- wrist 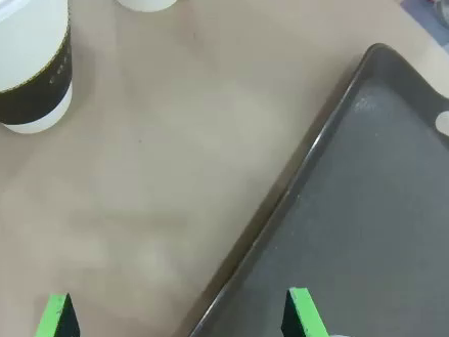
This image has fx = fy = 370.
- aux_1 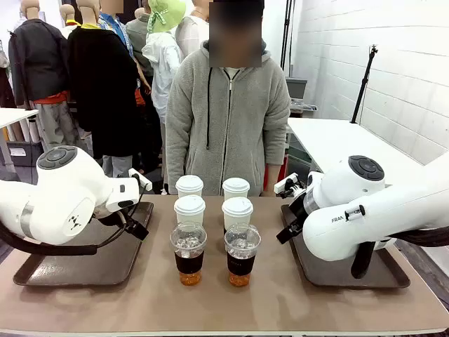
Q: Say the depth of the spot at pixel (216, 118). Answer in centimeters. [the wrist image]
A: The spot at pixel (216, 118) sits about 27.0 centimetres away.
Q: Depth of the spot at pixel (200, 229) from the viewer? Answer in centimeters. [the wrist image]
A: It's 25.1 centimetres away.
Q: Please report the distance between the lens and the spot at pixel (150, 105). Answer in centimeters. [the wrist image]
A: 25.9 centimetres.
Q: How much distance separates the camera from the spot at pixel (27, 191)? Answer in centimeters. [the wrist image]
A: I'd estimate 22.5 centimetres.
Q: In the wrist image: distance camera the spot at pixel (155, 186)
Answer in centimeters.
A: The spot at pixel (155, 186) sits about 24.9 centimetres away.
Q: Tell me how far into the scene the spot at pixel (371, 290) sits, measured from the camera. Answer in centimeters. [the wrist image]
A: I'd estimate 27.5 centimetres.
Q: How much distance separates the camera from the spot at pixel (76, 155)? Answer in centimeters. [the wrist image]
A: Approximately 23.8 centimetres.
